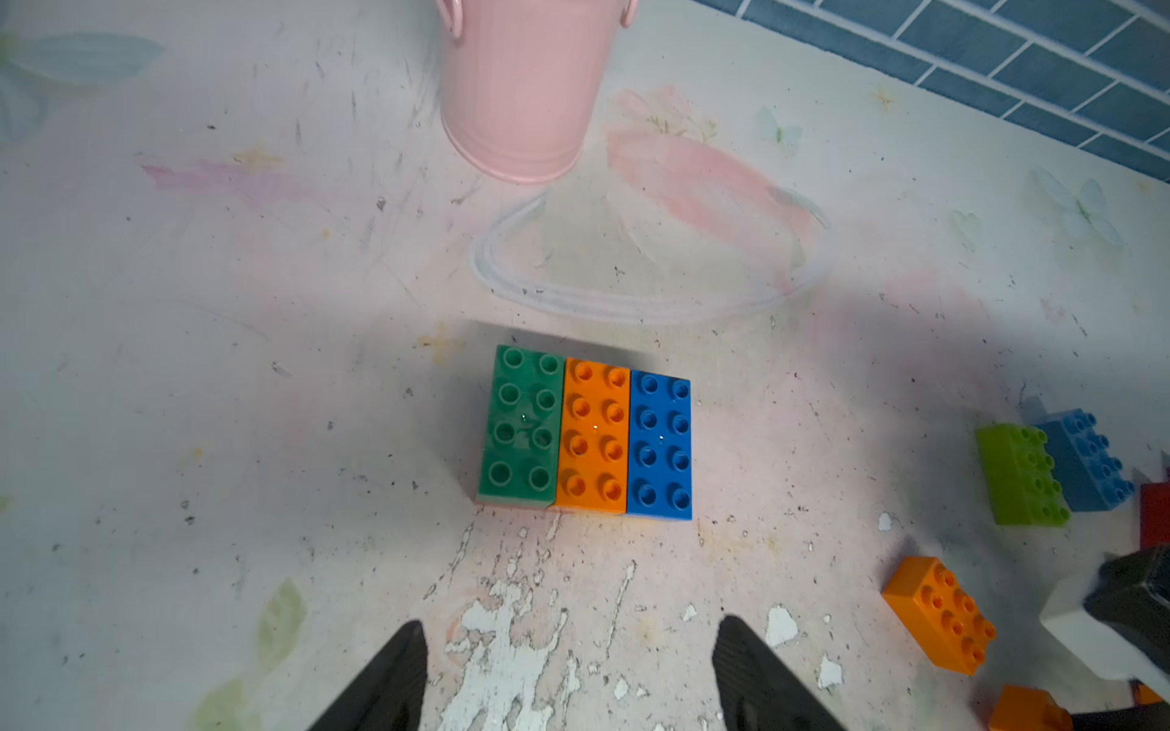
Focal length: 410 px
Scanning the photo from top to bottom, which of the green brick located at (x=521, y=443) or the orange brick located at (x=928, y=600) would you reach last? the orange brick
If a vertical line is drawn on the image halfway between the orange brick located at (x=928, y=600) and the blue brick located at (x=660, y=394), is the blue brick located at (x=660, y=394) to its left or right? left
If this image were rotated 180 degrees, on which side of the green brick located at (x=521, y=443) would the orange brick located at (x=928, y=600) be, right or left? left
